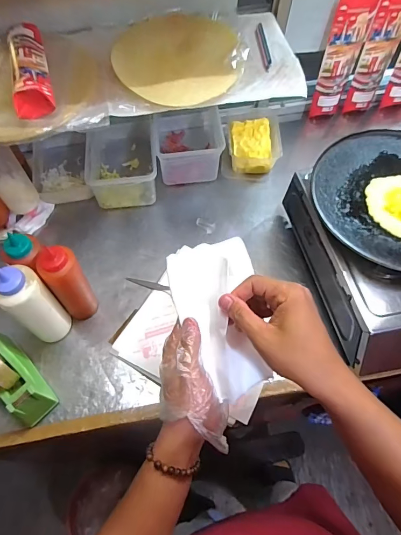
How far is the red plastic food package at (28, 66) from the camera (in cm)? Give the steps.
Edges: (19, 25), (37, 119)
Real span ≈ 15.5 cm
Span in the image = sqrt((37 - 19)^2 + (119 - 25)^2) = 96 px
Focal length ≈ 350 px
Distance = focal length * real span / span in the image = 350 * 15.5 / 96 = 56.5 cm
